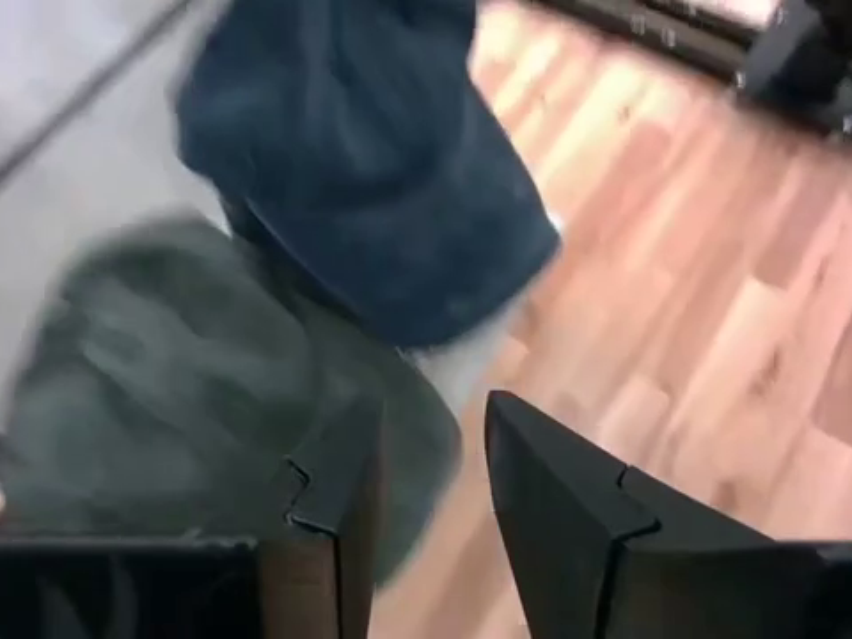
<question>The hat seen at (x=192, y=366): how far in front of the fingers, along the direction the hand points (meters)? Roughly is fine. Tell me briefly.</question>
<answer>Around 0.15 m forward.</answer>
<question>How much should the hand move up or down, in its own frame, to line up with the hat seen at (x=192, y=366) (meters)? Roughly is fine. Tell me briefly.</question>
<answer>Move the gripper 0.06 m down.</answer>
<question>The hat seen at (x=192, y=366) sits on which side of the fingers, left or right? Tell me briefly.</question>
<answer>Confirmed: left.</answer>
